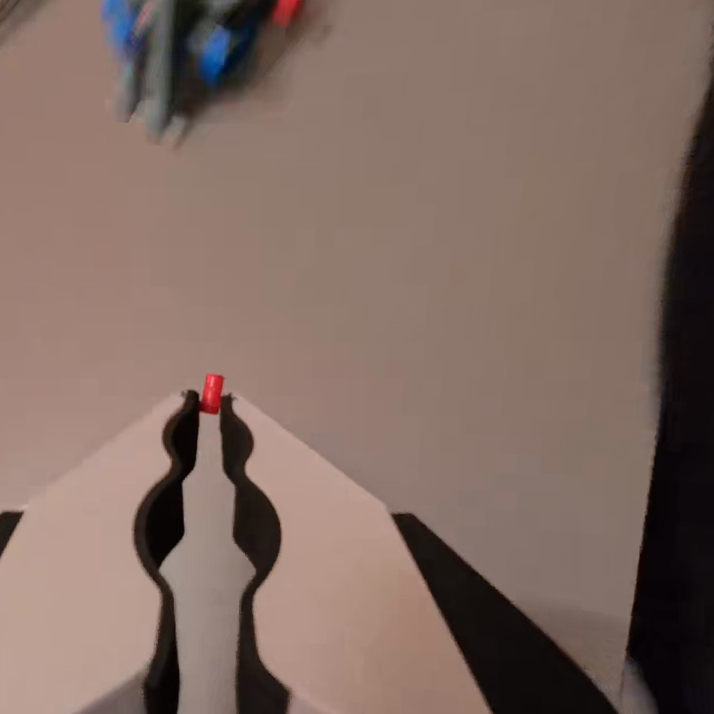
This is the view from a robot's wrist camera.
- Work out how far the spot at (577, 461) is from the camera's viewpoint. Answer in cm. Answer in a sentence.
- In this image, the depth of the spot at (577, 461) is roughly 22.8 cm.
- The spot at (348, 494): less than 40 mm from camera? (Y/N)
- N
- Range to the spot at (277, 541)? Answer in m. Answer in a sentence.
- The camera is separated from the spot at (277, 541) by 0.088 m.
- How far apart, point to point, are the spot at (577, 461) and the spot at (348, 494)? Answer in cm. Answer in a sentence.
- The spot at (577, 461) and the spot at (348, 494) are 14.7 cm apart.
